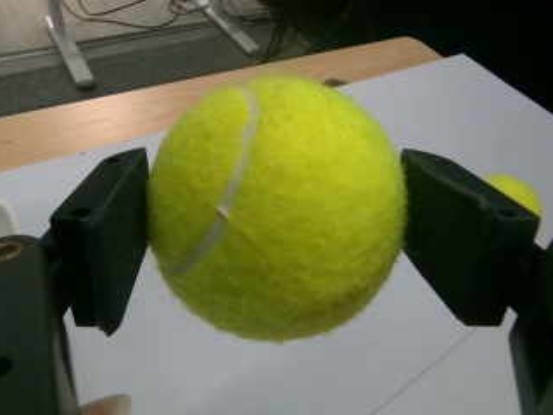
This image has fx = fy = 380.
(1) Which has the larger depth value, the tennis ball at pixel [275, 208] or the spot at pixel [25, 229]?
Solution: the spot at pixel [25, 229]
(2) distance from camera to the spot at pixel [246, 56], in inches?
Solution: roughly 75.3 inches
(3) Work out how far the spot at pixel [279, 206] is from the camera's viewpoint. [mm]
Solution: roughly 80 millimeters
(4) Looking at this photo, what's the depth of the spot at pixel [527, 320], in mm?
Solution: roughly 78 millimeters
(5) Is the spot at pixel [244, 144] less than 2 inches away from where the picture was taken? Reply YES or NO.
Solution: NO
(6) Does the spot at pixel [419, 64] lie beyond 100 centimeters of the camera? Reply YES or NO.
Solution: NO
